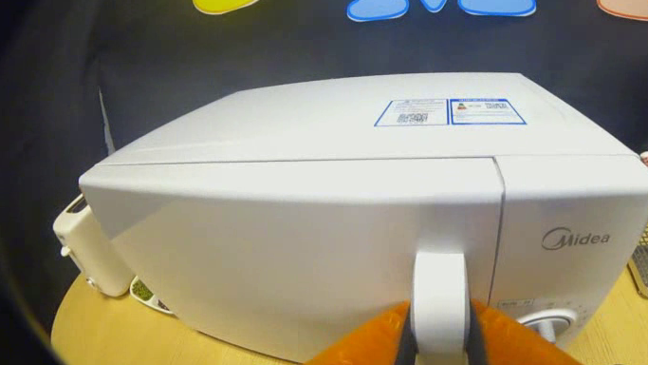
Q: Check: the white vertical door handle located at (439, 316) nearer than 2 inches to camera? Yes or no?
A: No
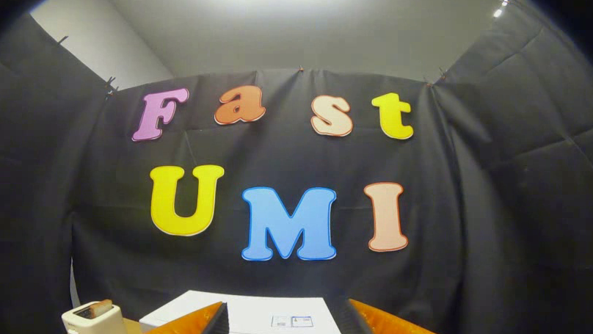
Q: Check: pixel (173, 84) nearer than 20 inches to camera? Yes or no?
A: No
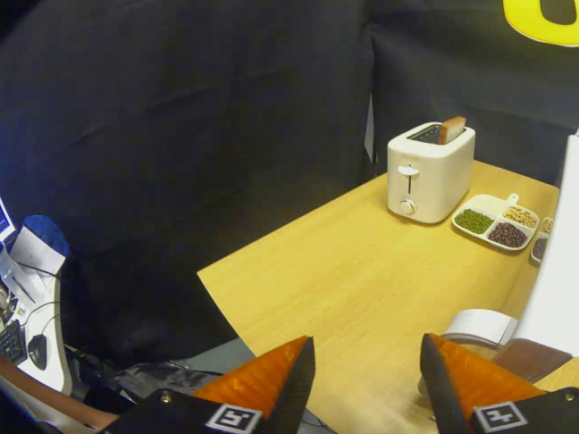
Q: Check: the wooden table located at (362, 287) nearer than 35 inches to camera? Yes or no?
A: Yes
